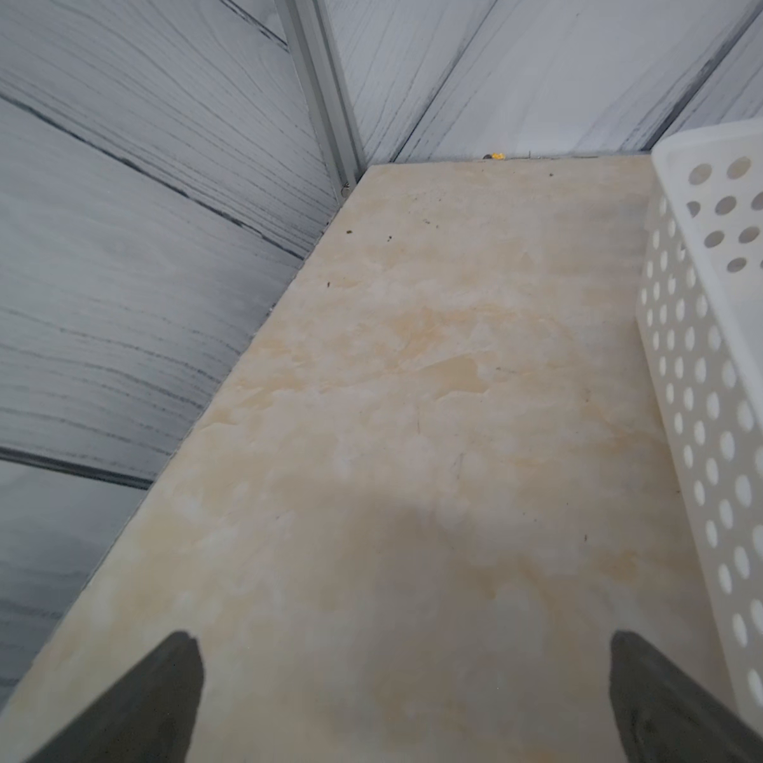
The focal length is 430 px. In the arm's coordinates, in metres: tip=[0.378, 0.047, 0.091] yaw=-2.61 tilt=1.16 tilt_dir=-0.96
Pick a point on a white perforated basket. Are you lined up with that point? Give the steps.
White perforated basket: pixel (723, 463)
Spot straight below the gripper: (430, 694)
Offset right in the image ≈ 0.102 m
Offset up in the image ≈ 0.050 m
Image right, in the arm's axes = (cos(yaw), sin(yaw)) = (cos(-2.61), sin(-2.61)) = (-0.862, -0.507)
Image up, in the arm's axes = (-sin(yaw), cos(yaw)) = (0.507, -0.862)
Move = offset right × image right + offset up × image up = 0.102 × (-0.862, -0.507) + 0.050 × (0.507, -0.862) = (-0.063, -0.095) m
Goal = tip + move = (0.378, 0.047) + (-0.063, -0.095) = (0.315, -0.048) m
Length of the move = √((-0.063)² + (-0.095)²) = 0.114 m
Lined up (within 0.02 m)? 0.114 ≥ 0.02, so no
